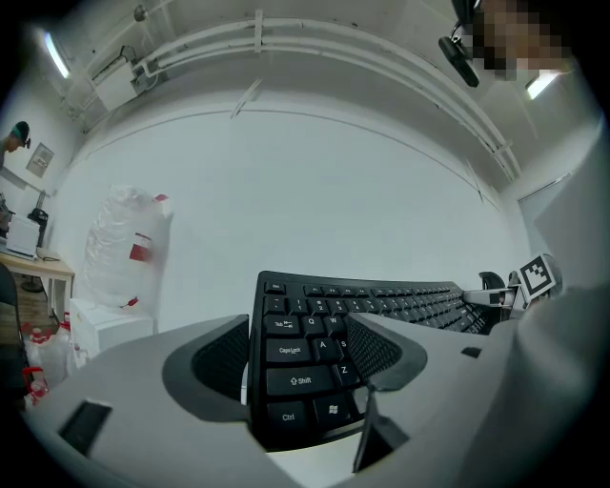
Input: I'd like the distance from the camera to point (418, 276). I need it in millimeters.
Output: 611 millimeters.
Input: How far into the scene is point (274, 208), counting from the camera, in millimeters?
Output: 616 millimeters.
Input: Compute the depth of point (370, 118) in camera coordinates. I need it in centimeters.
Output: 91.5 centimeters.
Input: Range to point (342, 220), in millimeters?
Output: 636 millimeters.
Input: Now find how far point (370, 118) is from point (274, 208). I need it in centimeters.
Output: 116.2 centimeters.
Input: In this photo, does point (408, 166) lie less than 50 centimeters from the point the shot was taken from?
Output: No.
